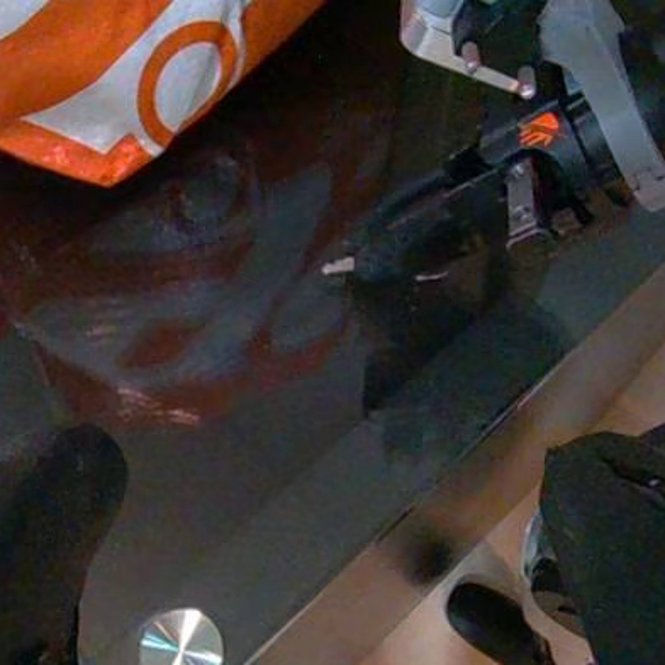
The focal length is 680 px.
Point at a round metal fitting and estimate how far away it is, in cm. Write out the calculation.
Pixel: (180, 650)
Opposite edges: (139, 653), (223, 653)
Span in pixels = 223 - 139 = 84 px
Physical span ≈ 2.7 cm
Depth = focal length · physical span / span in pixels = 680 · 2.7 / 84 = 21.9 cm
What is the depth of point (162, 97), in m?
0.312
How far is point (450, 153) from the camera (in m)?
0.301
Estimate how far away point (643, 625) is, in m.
0.077
